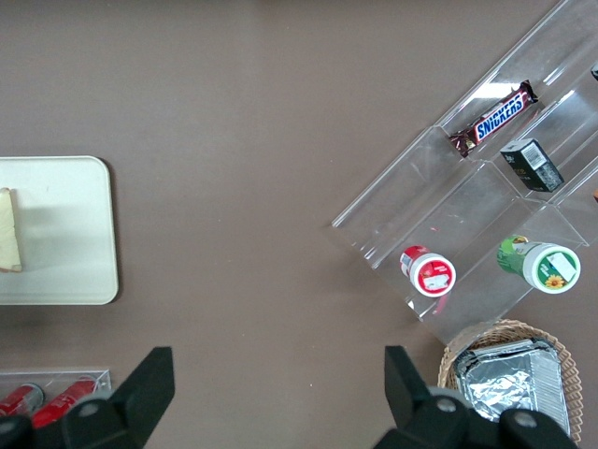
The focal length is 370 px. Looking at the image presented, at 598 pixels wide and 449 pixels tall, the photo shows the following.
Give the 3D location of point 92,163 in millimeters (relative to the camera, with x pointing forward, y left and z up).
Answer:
(607, 346, 95)

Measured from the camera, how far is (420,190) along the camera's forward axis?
597 millimetres

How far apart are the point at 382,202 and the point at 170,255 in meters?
0.365

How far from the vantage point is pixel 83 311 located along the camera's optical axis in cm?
64.5

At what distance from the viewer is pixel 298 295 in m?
0.628

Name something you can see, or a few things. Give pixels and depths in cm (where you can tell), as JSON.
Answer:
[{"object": "tray", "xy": [65, 234], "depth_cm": 62.8}, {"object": "sandwich", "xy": [8, 230]}]

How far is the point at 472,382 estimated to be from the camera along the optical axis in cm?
54.6

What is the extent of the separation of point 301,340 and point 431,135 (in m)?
0.402

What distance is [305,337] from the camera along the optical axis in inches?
25.11

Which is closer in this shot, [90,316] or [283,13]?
[283,13]

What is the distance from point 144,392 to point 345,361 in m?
0.576

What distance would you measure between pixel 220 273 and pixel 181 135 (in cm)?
23.6

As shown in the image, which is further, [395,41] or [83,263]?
[83,263]

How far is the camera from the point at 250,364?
0.649 meters

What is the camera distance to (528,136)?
1.700 ft

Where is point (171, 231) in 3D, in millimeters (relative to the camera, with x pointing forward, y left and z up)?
(620, 223, -16)

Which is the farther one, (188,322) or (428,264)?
(188,322)

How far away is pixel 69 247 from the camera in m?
0.631
